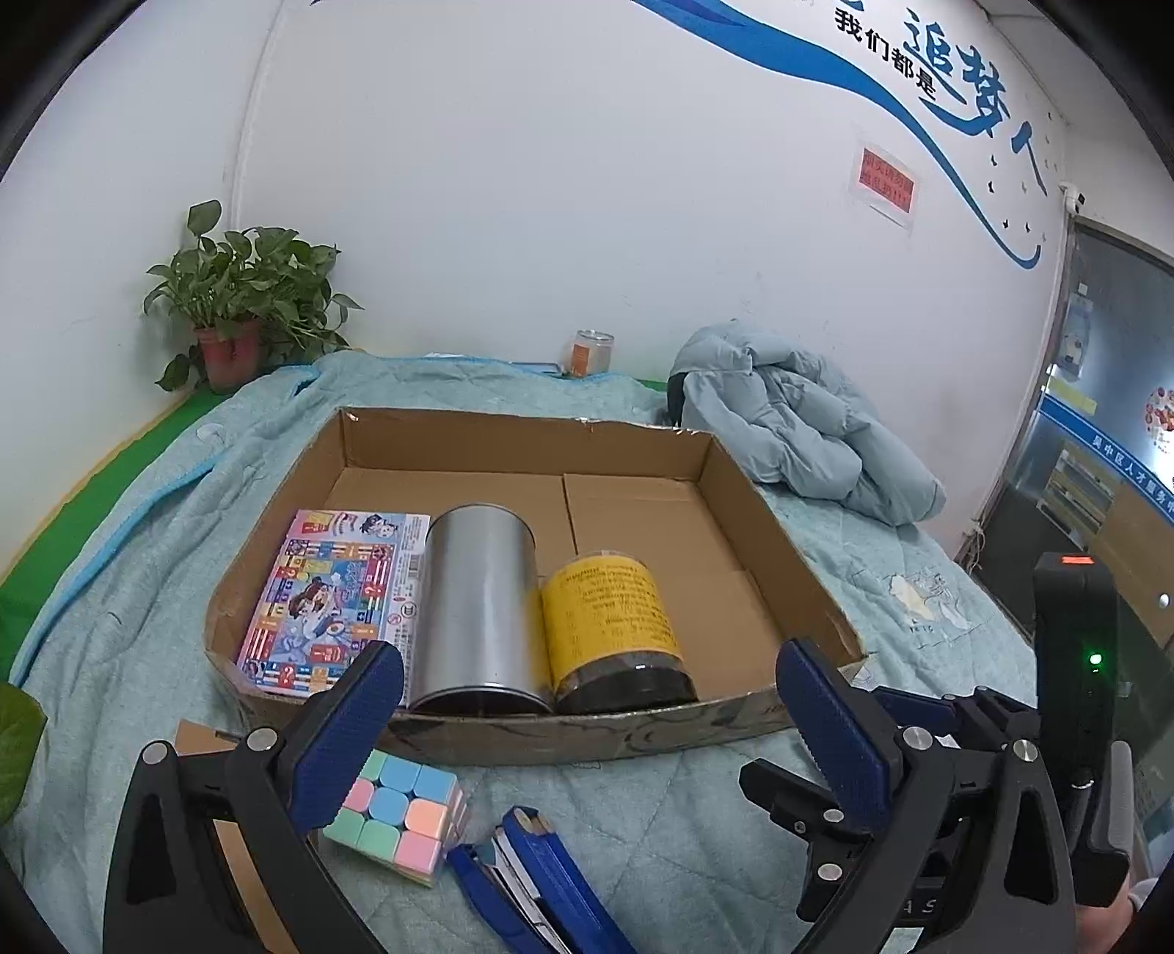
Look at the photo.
Given the blue stapler located at <544, 881> and the colourful booklet located at <334, 588>, the farther one from the lens is the colourful booklet.
The yellow-labelled jar located at <613, 624> is approximately 0.08 meters in width.
The span of the silver can located at <478, 610> from edge to edge is 0.08 meters.
The nearer to the camera, of the pastel puzzle cube located at <393, 815> and the cardboard box located at <742, 507>, is the pastel puzzle cube.
